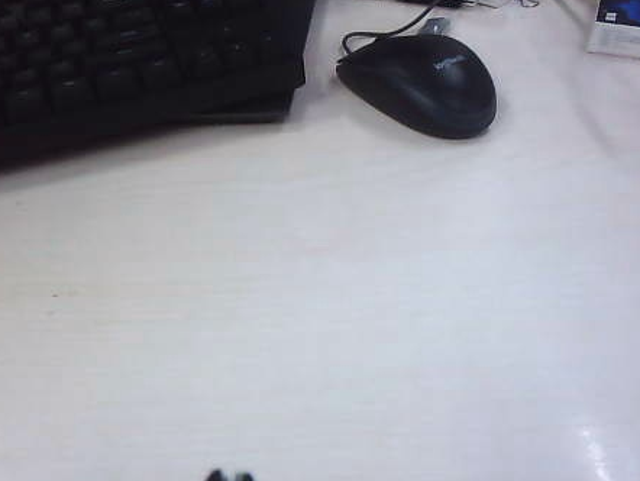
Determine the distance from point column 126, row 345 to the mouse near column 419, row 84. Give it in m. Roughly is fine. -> Best guess: 0.21m.
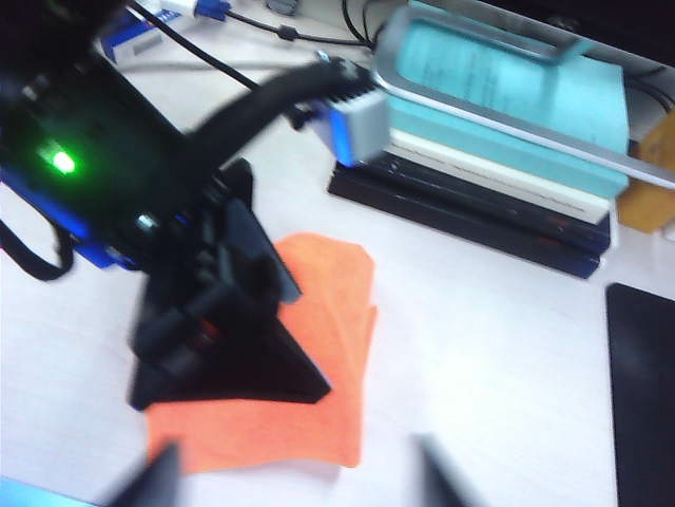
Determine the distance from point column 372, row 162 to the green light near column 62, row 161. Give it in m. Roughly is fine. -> Best guess: 0.35m.
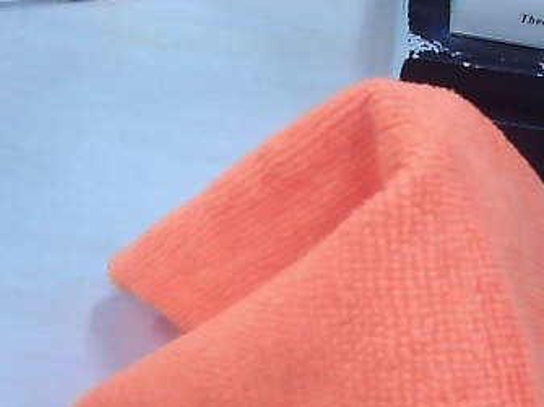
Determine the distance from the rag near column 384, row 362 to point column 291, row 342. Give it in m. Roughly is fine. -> Best guess: 0.02m.
